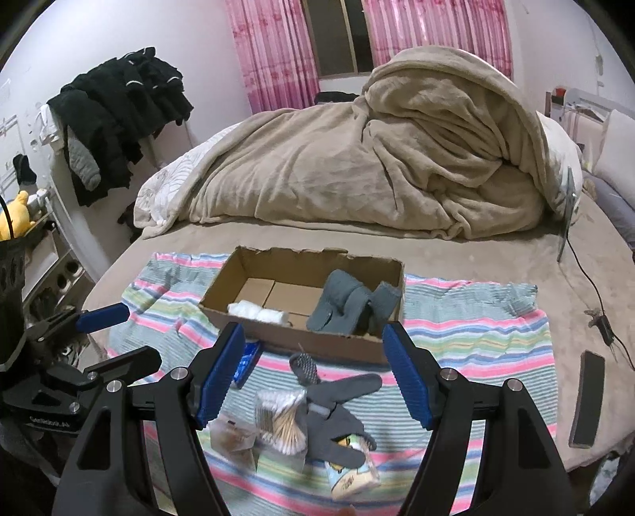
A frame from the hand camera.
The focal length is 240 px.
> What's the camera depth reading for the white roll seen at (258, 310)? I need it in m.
0.308 meters
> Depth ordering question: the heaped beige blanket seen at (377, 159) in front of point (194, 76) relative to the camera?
yes
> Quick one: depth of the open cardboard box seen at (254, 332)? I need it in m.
0.292 meters
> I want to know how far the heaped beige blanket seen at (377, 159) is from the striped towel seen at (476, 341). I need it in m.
0.387 meters
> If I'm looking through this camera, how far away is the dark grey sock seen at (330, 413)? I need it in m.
0.213 meters
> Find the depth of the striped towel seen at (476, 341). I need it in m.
0.253 meters
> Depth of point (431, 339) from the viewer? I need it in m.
0.277 meters
